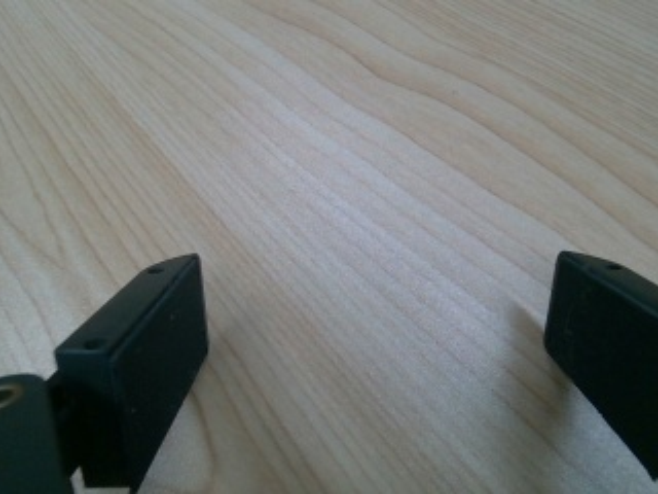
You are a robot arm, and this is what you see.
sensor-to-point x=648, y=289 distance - 2.8 inches
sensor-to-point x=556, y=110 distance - 5.4 inches
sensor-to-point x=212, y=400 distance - 3.8 inches
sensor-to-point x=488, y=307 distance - 4.2 inches
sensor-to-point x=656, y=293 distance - 2.7 inches
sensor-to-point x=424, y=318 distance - 4.1 inches
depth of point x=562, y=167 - 5.0 inches
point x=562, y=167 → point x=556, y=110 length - 0.9 inches
